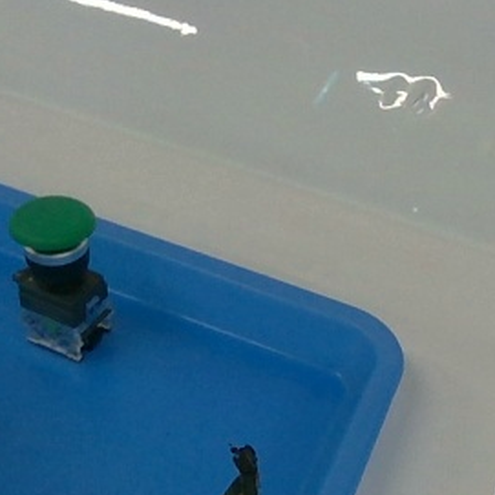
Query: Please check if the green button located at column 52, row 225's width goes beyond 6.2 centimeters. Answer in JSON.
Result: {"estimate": false}
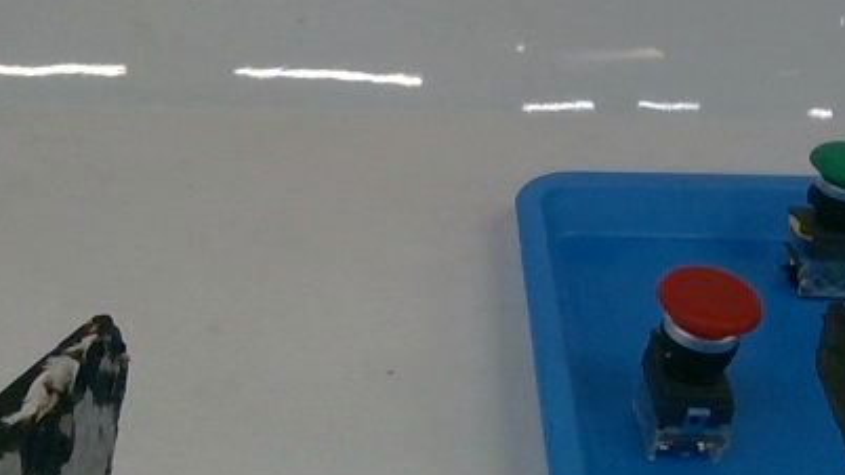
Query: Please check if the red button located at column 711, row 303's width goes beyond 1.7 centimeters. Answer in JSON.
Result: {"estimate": true}
